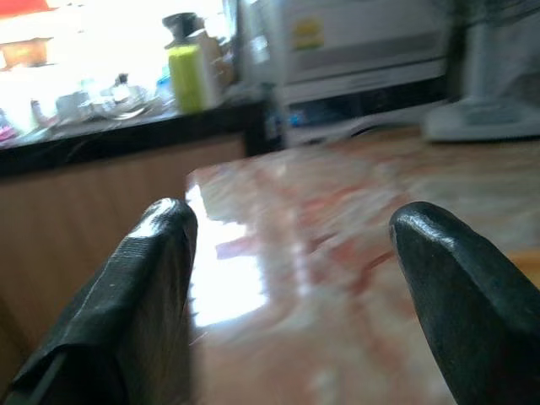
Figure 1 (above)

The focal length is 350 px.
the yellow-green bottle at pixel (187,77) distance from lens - 1169 mm
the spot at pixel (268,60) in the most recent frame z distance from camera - 1097 mm
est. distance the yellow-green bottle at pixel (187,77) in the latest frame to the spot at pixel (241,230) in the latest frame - 885 mm
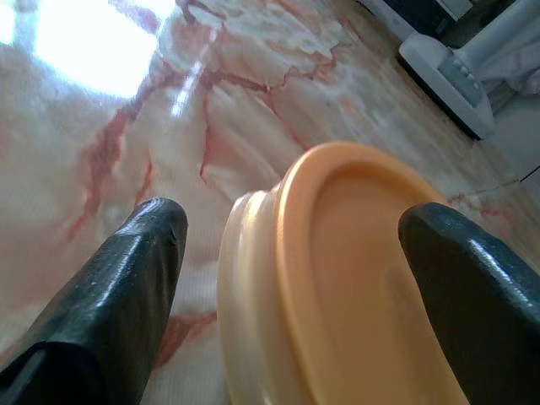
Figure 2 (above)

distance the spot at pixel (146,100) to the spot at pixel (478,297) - 162 mm
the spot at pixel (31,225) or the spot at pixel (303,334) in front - the spot at pixel (303,334)
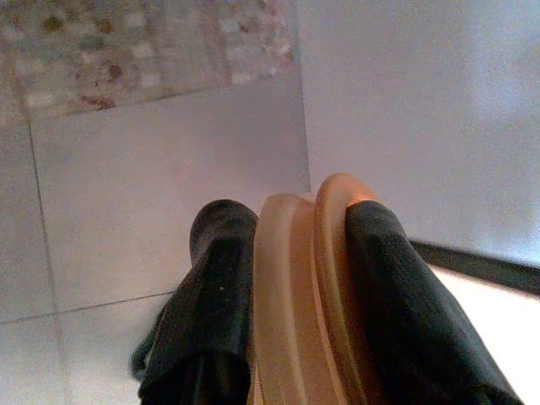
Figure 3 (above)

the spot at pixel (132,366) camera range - 642 mm
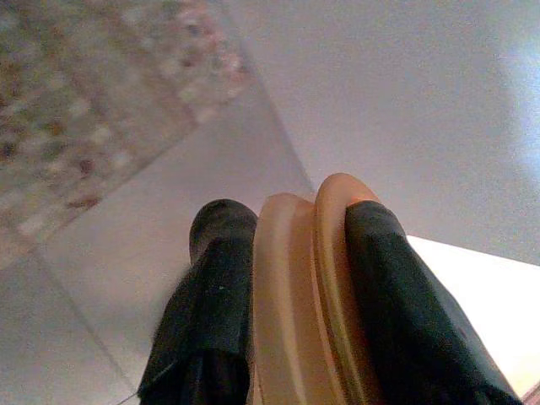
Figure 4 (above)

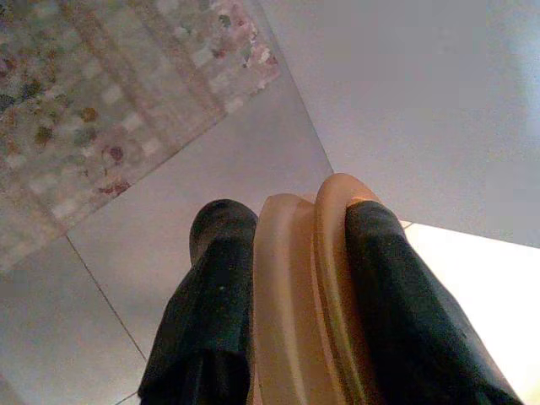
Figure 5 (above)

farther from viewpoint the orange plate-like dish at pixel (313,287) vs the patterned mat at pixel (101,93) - the patterned mat
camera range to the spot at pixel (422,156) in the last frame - 437 mm
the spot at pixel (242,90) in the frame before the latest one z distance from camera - 643 mm
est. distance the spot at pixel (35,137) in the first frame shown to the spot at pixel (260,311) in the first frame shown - 1156 mm
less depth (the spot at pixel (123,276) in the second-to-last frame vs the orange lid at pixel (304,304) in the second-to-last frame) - the orange lid at pixel (304,304) in the second-to-last frame
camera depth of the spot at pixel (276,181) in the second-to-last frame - 681 mm
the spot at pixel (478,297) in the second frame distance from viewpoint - 70 mm
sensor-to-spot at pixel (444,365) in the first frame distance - 78 mm
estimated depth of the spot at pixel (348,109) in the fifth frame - 534 mm
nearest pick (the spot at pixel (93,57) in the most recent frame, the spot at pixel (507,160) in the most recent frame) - the spot at pixel (507,160) in the most recent frame
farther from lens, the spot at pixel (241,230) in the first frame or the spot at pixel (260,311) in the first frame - the spot at pixel (241,230) in the first frame
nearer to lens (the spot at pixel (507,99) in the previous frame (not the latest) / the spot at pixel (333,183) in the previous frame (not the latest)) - the spot at pixel (333,183) in the previous frame (not the latest)
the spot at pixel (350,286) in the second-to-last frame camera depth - 70 mm
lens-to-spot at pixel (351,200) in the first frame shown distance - 521 mm
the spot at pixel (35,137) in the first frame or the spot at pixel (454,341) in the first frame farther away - the spot at pixel (35,137) in the first frame
